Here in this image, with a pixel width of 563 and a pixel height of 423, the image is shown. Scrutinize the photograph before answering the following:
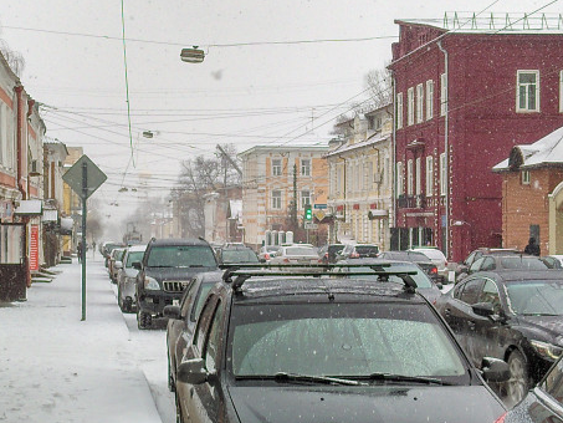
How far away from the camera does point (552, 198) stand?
40892 millimetres

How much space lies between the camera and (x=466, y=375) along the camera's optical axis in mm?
5970

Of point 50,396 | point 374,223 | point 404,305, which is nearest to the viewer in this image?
point 404,305

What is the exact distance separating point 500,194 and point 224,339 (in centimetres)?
4669

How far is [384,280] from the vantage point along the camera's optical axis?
24.4ft

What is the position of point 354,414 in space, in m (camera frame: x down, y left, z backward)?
(1.06, -0.37, -5.16)

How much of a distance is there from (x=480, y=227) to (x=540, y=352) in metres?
41.4

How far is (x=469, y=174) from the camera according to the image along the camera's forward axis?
2013 inches

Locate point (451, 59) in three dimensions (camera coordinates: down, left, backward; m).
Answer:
(-7.96, -8.79, -52.43)

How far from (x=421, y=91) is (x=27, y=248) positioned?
26196 millimetres

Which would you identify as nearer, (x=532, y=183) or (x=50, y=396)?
(x=50, y=396)

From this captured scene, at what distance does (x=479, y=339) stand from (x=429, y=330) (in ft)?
19.5

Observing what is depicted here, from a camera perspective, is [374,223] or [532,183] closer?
[532,183]

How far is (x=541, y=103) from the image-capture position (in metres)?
52.2

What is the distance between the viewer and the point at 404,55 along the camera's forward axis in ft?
194

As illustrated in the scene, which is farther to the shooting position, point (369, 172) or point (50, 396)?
point (369, 172)

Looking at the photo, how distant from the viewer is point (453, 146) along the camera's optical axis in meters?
51.7

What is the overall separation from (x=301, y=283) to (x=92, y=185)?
12.5 m

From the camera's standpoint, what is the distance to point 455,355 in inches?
242

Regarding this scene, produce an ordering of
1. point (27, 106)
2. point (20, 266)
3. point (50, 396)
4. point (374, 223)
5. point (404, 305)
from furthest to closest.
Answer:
point (374, 223) → point (27, 106) → point (20, 266) → point (50, 396) → point (404, 305)

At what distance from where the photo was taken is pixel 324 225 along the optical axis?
260 ft

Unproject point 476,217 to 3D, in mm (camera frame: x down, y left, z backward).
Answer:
(288, -9841, -51247)

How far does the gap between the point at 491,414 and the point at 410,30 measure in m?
54.7
